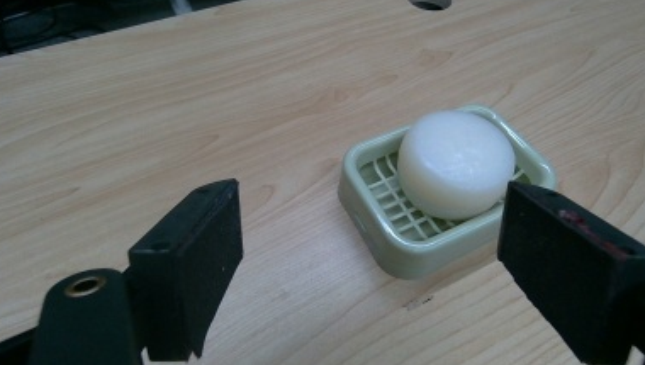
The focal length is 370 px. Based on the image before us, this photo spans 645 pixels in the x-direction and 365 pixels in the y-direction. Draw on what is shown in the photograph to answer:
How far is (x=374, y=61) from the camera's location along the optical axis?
1.093 feet

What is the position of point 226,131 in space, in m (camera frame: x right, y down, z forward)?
(-0.073, -0.039, 0.281)

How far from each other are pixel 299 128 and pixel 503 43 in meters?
0.230

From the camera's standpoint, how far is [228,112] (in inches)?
11.51

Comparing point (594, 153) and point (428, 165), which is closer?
point (428, 165)

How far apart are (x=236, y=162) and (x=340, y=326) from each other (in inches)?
5.25

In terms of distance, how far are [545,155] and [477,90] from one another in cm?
8.0

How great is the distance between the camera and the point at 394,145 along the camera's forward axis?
0.793 ft

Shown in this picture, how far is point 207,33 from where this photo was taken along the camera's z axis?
353 millimetres

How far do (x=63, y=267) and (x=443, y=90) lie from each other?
30.2 cm

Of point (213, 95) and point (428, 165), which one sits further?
point (213, 95)

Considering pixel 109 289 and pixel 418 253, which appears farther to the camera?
pixel 418 253

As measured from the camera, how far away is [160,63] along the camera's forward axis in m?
0.325

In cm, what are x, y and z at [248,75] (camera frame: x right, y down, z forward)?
(-6.3, -9.2, 31.9)

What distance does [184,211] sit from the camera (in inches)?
3.13

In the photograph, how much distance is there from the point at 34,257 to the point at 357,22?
1.074ft

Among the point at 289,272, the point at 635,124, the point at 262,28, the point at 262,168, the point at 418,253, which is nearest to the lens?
the point at 418,253

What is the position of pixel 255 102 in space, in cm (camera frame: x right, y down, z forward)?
(-5.4, -6.5, 30.0)

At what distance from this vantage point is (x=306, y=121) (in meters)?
0.288

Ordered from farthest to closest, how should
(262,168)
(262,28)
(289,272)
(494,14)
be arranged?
1. (494,14)
2. (262,28)
3. (262,168)
4. (289,272)

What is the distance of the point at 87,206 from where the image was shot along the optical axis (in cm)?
24.1

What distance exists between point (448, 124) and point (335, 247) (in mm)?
101

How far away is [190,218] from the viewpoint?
77 millimetres
